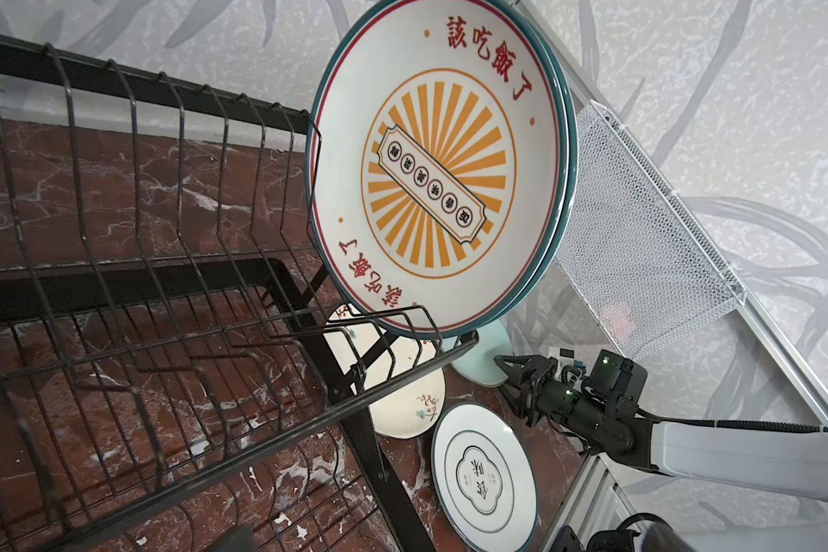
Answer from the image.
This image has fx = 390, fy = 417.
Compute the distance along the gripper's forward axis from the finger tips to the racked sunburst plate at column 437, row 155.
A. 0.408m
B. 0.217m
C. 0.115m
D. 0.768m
B

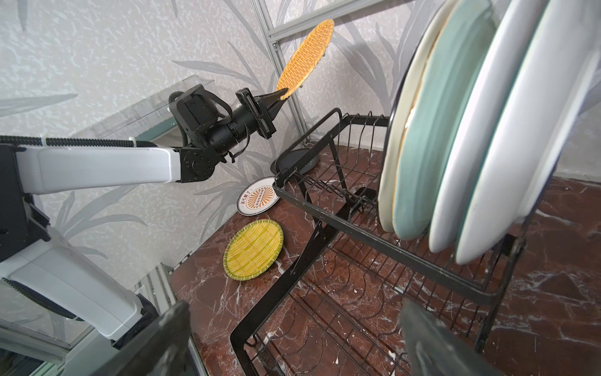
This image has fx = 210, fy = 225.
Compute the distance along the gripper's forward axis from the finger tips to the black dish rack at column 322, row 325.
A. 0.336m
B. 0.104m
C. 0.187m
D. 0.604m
C

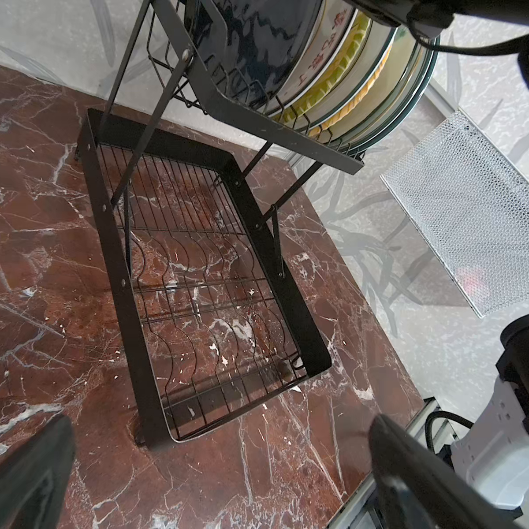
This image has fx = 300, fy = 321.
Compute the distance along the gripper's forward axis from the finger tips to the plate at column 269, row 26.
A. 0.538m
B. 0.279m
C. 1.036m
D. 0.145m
B

